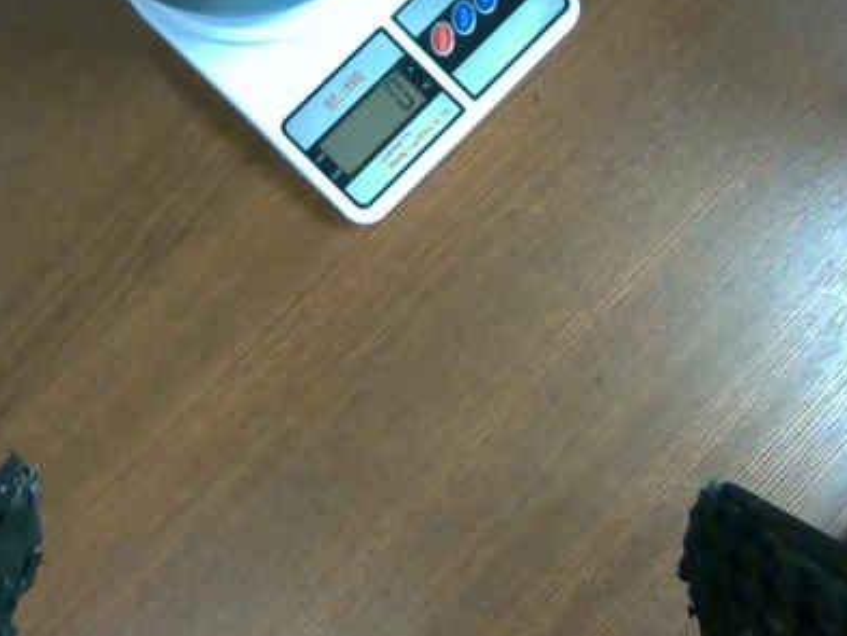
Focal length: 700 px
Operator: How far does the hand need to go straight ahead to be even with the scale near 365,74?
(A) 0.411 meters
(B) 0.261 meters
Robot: B
